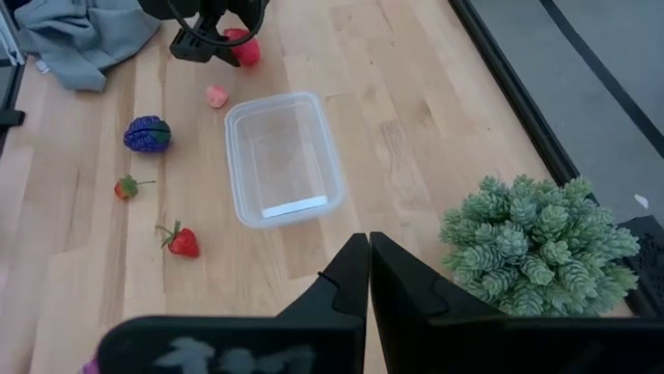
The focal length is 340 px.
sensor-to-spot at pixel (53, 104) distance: 51.1 centimetres.
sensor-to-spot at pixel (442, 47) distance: 52.8 centimetres.
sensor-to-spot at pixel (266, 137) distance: 46.6 centimetres.
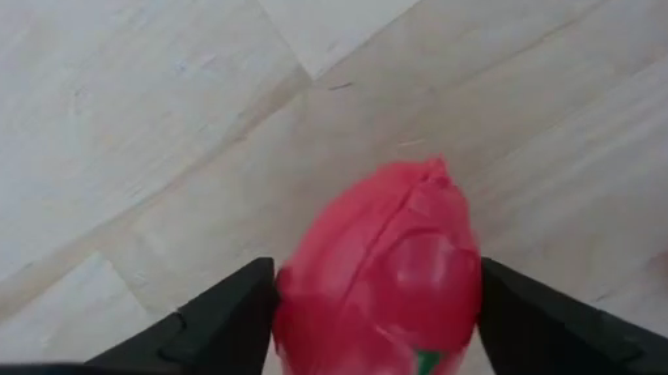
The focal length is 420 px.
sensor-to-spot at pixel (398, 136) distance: 11.7 centimetres.
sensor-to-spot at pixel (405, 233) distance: 8.6 centimetres.
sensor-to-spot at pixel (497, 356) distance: 9.0 centimetres.
